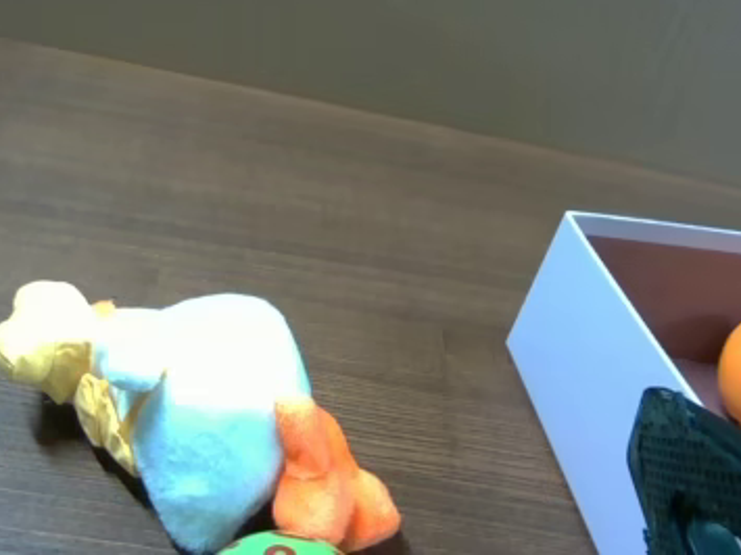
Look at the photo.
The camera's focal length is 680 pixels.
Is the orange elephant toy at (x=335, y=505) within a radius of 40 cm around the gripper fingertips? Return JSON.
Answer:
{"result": true}
